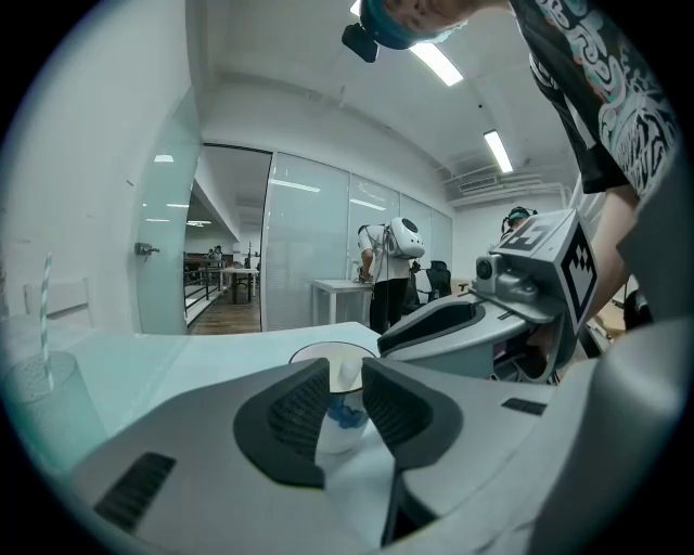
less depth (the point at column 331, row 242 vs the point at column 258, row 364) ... The point at column 258, row 364
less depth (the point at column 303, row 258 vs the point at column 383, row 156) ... The point at column 303, row 258
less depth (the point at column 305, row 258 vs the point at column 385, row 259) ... The point at column 385, row 259
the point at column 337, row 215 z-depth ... 2.07 m
